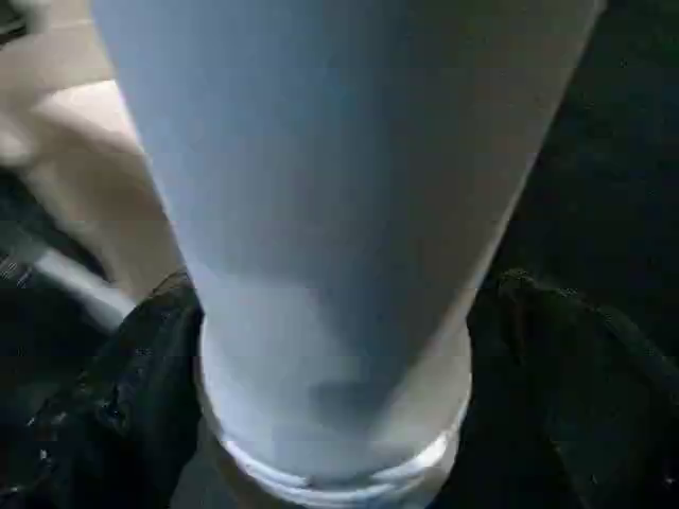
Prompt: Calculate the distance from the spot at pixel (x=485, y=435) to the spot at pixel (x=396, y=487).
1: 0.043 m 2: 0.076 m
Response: 2

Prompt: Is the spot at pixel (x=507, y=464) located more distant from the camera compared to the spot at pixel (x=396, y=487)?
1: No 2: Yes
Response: 2

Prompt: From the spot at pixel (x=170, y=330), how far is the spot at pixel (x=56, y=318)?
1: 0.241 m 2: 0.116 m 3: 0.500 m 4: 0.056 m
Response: 2

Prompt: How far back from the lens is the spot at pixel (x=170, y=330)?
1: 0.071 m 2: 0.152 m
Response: 1

